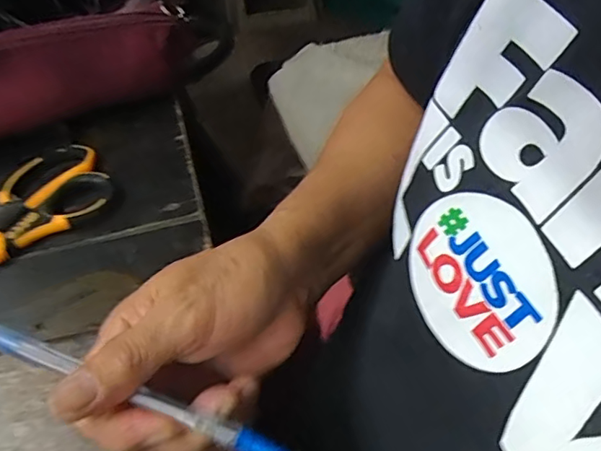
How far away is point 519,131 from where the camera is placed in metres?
0.190

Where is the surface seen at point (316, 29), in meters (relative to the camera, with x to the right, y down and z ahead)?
(0.063, -0.748, 2.021)

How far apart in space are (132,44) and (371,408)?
335mm

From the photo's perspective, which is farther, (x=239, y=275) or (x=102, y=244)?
(x=102, y=244)

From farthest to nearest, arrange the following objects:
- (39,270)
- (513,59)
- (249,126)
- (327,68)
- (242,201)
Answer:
1. (249,126)
2. (327,68)
3. (242,201)
4. (39,270)
5. (513,59)

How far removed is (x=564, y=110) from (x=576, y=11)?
32 millimetres

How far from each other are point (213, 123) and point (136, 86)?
4.205ft

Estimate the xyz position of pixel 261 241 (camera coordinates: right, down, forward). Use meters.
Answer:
(-0.018, 0.007, 0.264)

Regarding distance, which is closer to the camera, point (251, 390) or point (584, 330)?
point (584, 330)

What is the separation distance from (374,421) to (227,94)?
1.583 metres

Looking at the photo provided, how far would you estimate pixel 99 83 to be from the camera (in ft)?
1.450

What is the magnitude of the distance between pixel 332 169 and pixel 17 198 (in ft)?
0.813

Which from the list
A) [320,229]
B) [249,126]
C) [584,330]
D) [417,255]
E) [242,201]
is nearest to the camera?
[584,330]

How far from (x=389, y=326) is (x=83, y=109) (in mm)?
322

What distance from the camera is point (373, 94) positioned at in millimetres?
372

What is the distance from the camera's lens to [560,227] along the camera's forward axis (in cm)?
17.7

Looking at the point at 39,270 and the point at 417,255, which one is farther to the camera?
the point at 39,270

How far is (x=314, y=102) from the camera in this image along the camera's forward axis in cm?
79.5

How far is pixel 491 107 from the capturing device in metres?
0.202

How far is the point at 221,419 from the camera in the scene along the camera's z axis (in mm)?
221

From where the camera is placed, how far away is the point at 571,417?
0.562 feet

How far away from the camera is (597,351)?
167 millimetres

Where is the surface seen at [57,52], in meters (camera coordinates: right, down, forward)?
(-0.180, -0.129, 0.410)
